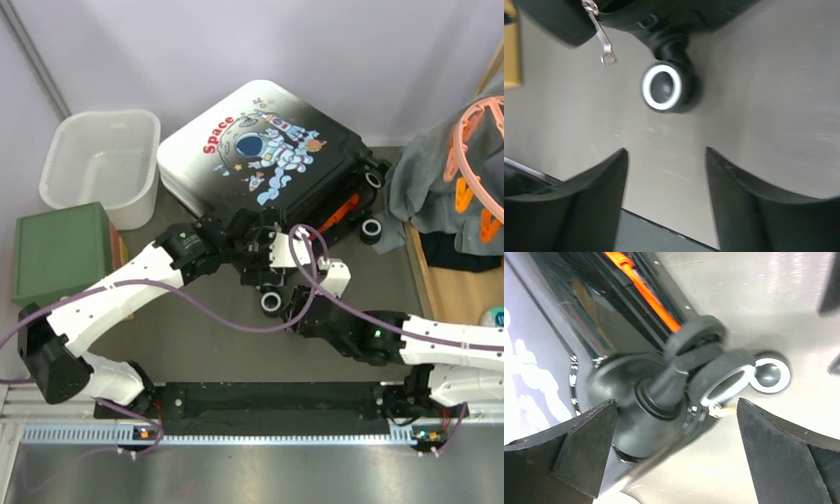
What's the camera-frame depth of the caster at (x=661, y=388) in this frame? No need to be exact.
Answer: Around 14 centimetres
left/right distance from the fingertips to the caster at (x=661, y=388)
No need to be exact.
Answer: 1 centimetre left
